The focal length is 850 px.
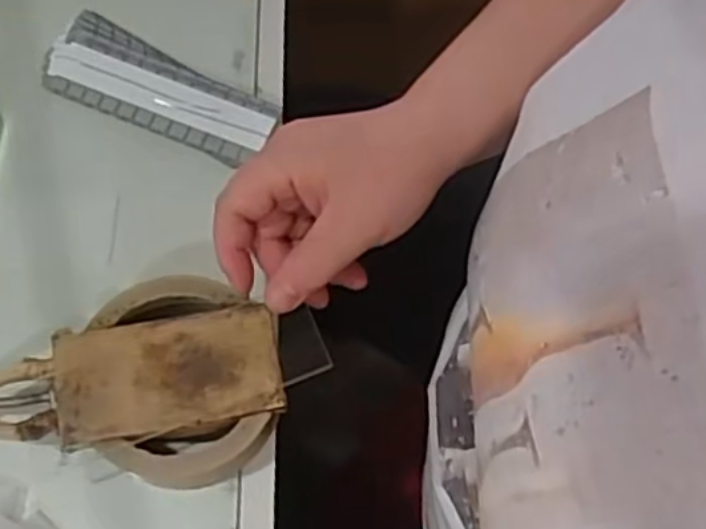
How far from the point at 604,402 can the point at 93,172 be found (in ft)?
1.01

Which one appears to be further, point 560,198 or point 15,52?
point 15,52

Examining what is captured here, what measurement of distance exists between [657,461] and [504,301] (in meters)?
0.10

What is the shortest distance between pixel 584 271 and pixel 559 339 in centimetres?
2.7

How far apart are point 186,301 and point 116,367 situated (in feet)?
0.14

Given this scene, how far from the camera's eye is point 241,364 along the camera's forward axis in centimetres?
39.1

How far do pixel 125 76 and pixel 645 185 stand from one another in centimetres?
30.7

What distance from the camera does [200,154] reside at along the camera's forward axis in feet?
1.55

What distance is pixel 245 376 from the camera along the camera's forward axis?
0.39 m

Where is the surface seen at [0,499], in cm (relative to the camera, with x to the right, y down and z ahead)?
(-16.3, 10.8, 39.4)

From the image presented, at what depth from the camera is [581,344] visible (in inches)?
12.00

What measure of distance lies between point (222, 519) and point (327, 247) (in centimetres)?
14.1

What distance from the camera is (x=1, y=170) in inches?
18.28

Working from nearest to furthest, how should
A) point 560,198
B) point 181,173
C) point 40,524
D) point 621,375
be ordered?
1. point 621,375
2. point 560,198
3. point 40,524
4. point 181,173

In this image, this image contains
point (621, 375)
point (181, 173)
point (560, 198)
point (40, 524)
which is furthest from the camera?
point (181, 173)

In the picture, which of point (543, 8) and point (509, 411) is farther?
point (543, 8)

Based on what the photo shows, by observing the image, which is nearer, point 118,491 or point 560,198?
point 560,198

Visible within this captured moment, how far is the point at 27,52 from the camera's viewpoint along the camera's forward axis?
19.27 inches

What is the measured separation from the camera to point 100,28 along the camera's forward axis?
491 mm

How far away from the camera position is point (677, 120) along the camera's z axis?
283mm

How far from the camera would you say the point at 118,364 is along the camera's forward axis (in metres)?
0.39

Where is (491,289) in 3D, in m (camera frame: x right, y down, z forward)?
(0.058, 0.010, 0.352)

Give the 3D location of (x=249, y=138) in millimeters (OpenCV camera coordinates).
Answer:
(-58, -70, 472)
